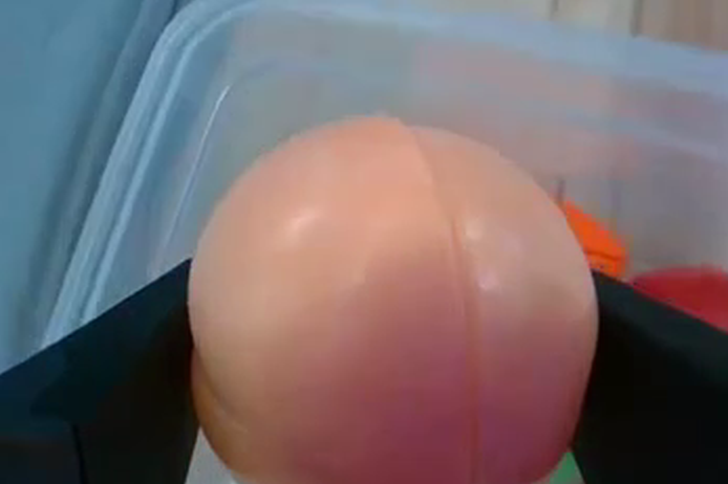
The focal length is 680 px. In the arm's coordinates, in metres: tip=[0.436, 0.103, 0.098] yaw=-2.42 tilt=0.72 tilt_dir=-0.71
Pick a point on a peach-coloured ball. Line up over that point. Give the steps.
Peach-coloured ball: pixel (393, 315)
Spot straight below the gripper: (367, 285)
Gap right in the picture ≈ 0.003 m
Gap up in the picture ≈ -0.010 m
Picture right, in the arm's axes = (cos(yaw), sin(yaw)) = (cos(-2.42), sin(-2.42)) = (-0.751, -0.661)
Picture up, in the arm's axes = (-sin(yaw), cos(yaw)) = (0.661, -0.751)
Move = gap right × picture right + gap up × picture up = 0.003 × (-0.751, -0.661) + (-0.010) × (0.661, -0.751) = (-0.009, 0.006) m
New position = tip + move = (0.436, 0.103) + (-0.009, 0.006) = (0.427, 0.109) m
Distance to move = √((-0.009)² + 0.006²) = 0.011 m
Lined up already (within 0.02 m)? 0.011 < 0.02, so yes
